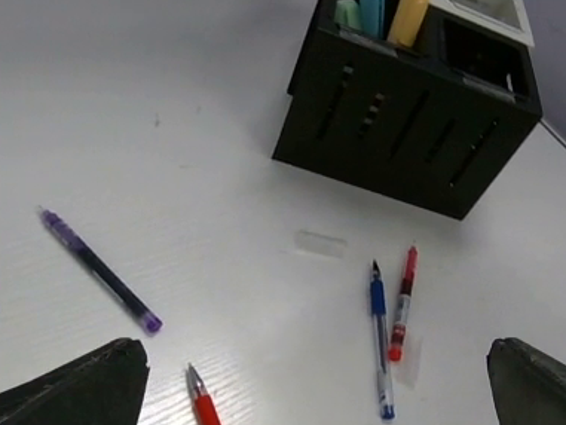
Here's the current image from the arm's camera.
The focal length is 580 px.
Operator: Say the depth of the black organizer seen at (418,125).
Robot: 46.5 centimeters
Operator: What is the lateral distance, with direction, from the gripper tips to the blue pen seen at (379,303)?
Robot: Right by 3.8 centimeters
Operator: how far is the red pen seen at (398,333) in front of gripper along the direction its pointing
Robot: 16.2 centimeters
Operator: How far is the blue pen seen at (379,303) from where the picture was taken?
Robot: 44.2 centimeters
